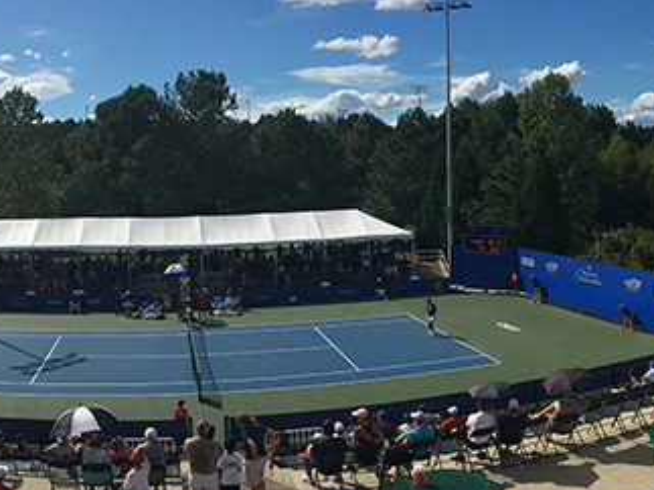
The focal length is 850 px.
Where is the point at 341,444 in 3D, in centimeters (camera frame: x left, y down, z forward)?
(-17, 273, 1166)

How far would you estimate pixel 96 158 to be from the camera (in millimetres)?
58396

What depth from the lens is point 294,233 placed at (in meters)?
42.0

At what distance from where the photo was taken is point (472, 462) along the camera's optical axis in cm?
1356

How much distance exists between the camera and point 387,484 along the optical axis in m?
12.5

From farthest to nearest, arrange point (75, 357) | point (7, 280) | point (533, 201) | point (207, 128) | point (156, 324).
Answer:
point (207, 128), point (533, 201), point (7, 280), point (156, 324), point (75, 357)

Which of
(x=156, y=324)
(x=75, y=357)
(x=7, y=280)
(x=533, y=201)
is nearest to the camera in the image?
(x=75, y=357)

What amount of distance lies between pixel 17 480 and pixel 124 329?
19.4 metres

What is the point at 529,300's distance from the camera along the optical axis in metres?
37.4

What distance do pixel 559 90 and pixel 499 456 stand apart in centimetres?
5410

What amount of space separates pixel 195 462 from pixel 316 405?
1106 centimetres

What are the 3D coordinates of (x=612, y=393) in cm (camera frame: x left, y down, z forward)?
(-503, 266, 1574)

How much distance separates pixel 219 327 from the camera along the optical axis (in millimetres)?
32197

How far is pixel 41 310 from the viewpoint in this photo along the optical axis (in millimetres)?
35419

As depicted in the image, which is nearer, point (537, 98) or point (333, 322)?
point (333, 322)

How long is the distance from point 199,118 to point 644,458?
51.1 m

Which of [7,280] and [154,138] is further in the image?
[154,138]

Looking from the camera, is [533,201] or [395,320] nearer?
[395,320]

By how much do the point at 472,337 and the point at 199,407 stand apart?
11999 millimetres

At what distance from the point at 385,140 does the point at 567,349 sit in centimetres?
4034

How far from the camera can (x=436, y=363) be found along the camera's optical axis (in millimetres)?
25895

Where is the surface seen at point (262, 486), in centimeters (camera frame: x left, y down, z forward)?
(90, 330, 1147)

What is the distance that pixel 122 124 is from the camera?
189 ft
